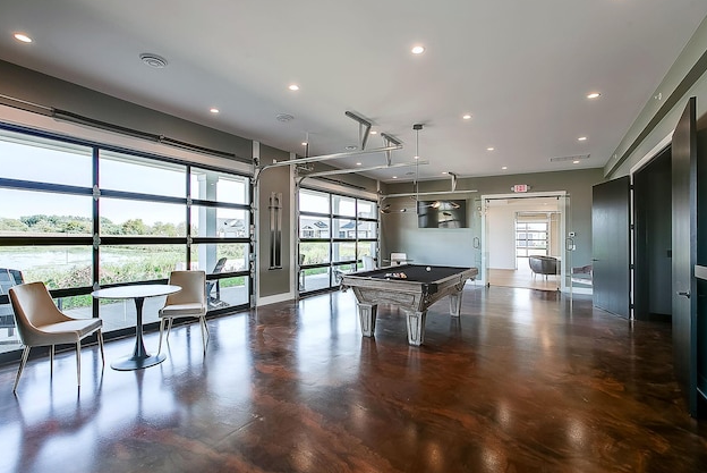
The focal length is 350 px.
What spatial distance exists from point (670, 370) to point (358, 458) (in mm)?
3621

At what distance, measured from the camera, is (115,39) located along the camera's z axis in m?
3.22

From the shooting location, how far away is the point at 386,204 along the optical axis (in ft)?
39.0

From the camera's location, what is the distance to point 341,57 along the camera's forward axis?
138 inches

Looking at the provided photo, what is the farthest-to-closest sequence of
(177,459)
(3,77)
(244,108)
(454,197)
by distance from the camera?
(454,197) > (244,108) > (3,77) > (177,459)

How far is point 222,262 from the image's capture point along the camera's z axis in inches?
244

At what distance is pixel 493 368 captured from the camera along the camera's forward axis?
12.2 ft

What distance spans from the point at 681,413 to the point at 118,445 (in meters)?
4.21

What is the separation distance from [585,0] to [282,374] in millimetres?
4137

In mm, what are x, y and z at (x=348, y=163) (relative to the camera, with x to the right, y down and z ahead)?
(-128, -1804, 8613)

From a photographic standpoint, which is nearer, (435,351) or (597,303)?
(435,351)

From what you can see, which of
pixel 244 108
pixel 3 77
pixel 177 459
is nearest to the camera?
pixel 177 459

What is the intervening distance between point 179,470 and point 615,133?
7425 millimetres

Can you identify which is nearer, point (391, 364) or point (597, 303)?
point (391, 364)

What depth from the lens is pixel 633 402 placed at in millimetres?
2955

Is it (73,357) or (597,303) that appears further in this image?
(597,303)

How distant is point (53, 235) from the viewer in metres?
4.19

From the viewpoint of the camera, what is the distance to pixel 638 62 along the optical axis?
3.56 metres

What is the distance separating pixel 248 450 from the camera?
2275 mm

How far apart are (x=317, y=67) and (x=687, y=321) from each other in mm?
4074

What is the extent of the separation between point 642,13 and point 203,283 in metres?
5.39

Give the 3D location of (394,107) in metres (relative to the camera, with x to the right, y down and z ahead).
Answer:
(0.57, -1.80, 4.81)

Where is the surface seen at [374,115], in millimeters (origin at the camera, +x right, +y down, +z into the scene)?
(309, -1797, 5128)
